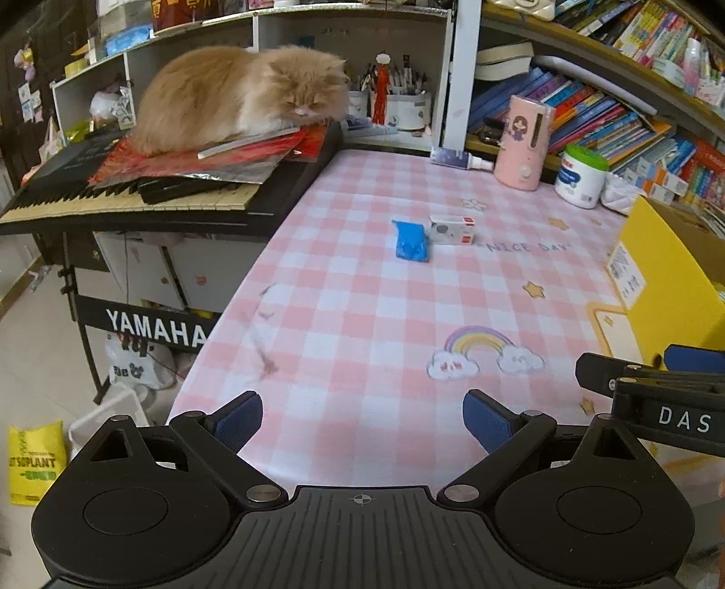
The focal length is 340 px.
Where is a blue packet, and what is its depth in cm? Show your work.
Position in the image: (411, 246)
Edge pixels: (397, 242), (426, 239)
Span in the image = sqrt((426 - 397)^2 + (242 - 239)^2) = 29 px
Physical span ≈ 3.1 cm
Distance = focal length * physical span / span in the image = 340 * 3.1 / 29 = 36.3 cm
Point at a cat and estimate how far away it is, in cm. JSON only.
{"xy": [212, 94], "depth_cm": 43.4}
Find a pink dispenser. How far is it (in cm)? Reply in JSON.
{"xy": [524, 142], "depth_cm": 47.5}
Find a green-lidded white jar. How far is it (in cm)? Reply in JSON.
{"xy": [582, 172], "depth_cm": 47.5}
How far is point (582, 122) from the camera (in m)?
0.545
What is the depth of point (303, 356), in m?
0.266
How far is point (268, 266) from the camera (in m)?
0.345
